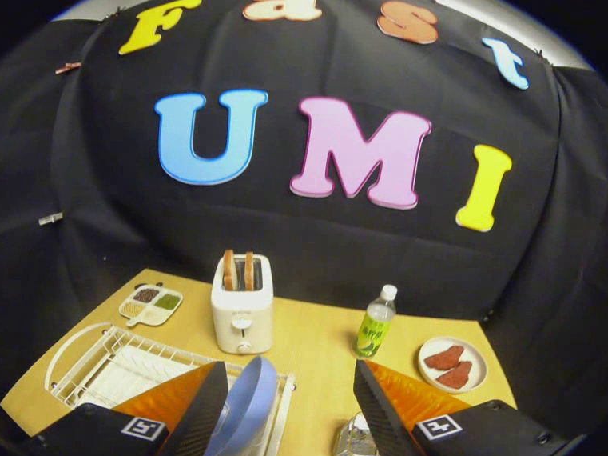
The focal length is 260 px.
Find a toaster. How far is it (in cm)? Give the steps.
Location: (241, 307)
Endpoints: (212, 304), (272, 304)
Apparent size = 272 − 212 = 60 px
Physical size ≈ 11.2 cm
Distance from the camera = focal length × physical size ÷ apparent size = 260 × 11.2 ÷ 60 = 48.5 cm
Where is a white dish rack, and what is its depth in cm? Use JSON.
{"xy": [127, 362], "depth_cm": 42.6}
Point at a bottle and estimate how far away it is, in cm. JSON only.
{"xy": [379, 314], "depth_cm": 48.5}
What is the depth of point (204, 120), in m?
0.58
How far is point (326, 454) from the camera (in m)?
0.31
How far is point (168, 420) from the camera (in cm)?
7.4
